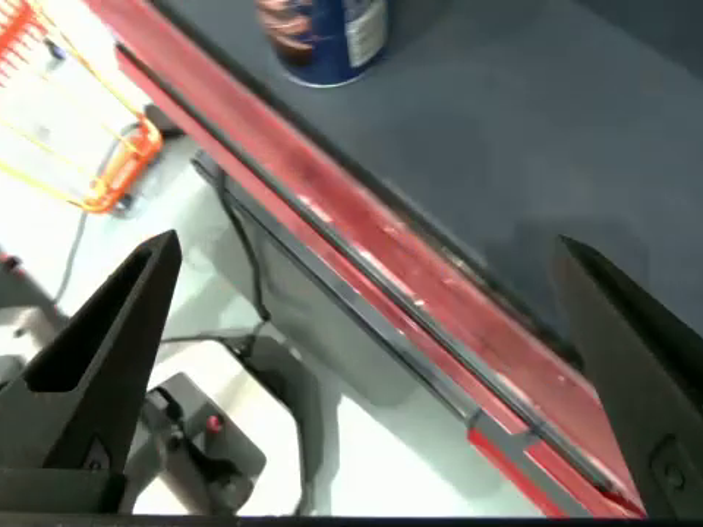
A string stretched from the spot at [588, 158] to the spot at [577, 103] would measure 31mm.
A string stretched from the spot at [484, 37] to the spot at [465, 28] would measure 12mm.
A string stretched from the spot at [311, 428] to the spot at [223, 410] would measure 209mm.
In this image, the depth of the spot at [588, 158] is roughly 240mm.
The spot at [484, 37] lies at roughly 261mm from the camera.
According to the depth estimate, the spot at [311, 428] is 1105mm from the camera.
